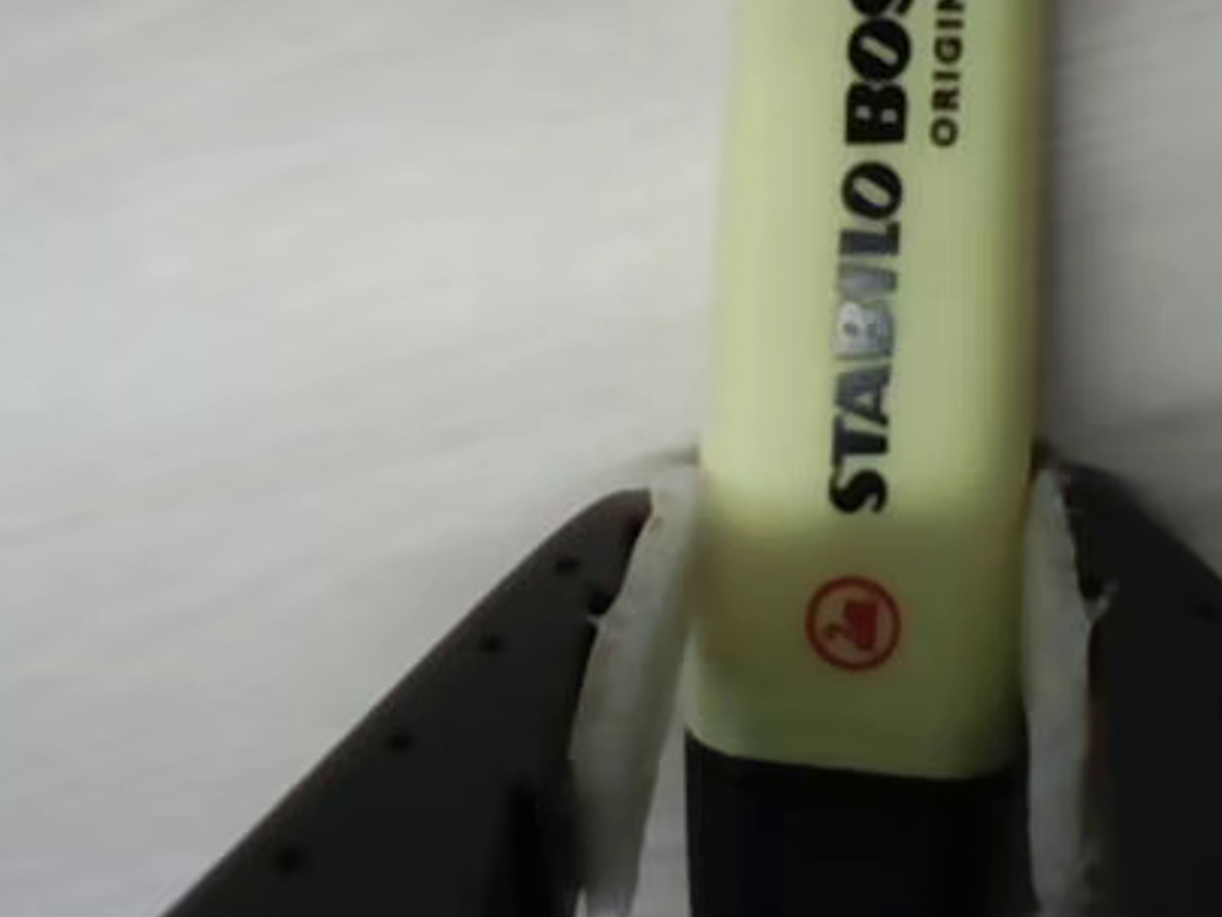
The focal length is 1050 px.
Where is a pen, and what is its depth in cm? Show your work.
Location: (872, 419)
Opposite edges: (704, 436), (1030, 452)
Size in pixels = sqrt((1030 - 704)^2 + (452 - 436)^2) = 326 px
Physical size: about 3.5 cm
Depth = focal length * physical size / size in pixels = 1050 * 3.5 / 326 = 11.3 cm
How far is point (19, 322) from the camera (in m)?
0.134
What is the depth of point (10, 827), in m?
0.148
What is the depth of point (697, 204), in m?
0.123
